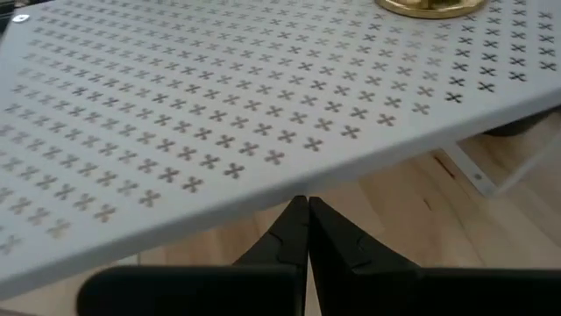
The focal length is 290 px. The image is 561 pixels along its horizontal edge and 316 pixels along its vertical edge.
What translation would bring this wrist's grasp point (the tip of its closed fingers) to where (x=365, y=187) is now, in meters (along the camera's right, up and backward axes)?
(0.066, -0.007, -0.145)

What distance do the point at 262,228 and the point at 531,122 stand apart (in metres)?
0.266

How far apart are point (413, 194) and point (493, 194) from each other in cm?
6.6

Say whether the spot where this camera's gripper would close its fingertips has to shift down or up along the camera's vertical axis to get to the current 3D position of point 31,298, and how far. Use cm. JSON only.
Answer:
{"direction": "down", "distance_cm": 9.3}

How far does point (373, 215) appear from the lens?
0.239 metres

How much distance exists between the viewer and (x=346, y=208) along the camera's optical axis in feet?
0.802

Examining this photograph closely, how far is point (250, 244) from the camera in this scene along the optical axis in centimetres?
23.4

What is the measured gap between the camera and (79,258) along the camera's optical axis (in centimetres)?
10.0

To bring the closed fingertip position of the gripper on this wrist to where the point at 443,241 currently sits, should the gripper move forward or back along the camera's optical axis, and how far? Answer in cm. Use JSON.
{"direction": "forward", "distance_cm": 11.2}

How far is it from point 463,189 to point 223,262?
0.212 meters

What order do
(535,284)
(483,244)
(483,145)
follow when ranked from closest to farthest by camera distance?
(535,284)
(483,244)
(483,145)

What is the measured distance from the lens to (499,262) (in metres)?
0.208

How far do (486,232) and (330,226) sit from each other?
0.693ft

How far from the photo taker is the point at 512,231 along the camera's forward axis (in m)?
0.220

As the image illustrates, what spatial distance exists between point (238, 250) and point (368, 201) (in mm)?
118

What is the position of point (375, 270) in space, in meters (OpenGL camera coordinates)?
(0.018, -0.021, -0.054)

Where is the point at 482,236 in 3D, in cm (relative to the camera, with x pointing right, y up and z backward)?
(15.8, -6.1, -22.0)

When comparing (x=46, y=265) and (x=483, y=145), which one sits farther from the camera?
(x=483, y=145)

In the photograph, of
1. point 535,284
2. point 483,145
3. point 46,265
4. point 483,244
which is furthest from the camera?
point 483,145

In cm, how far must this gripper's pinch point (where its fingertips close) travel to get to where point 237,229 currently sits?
14.8

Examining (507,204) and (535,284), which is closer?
(535,284)

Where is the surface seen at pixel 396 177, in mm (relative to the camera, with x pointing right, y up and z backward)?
(105, -17, -258)

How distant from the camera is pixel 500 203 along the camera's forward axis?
23.4 cm

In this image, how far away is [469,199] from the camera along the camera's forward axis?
23.9 cm

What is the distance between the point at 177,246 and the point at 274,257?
0.674ft

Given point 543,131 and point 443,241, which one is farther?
point 543,131

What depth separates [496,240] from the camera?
8.57 inches
